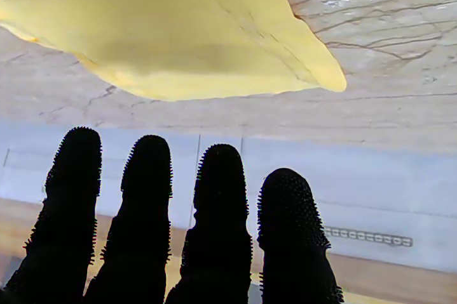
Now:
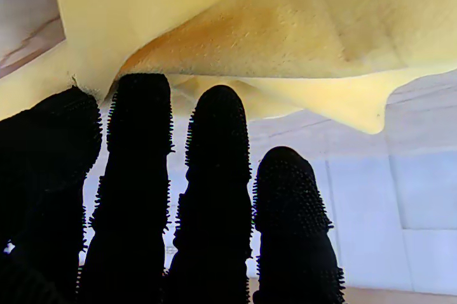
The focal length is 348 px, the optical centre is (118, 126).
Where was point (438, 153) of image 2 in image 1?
[274, 143]
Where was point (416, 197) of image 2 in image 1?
[252, 172]
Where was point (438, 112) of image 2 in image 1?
[257, 101]
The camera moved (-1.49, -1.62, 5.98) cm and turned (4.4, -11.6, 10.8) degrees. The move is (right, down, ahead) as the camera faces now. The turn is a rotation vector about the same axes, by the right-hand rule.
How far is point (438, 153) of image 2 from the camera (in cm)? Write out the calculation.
In image 1: (274, 143)
Lens distortion: too large to triangulate
Estimated depth ≈ 28.9 cm
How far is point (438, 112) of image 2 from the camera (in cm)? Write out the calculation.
In image 1: (257, 101)
Lens distortion: too large to triangulate
Estimated depth ≈ 17.9 cm
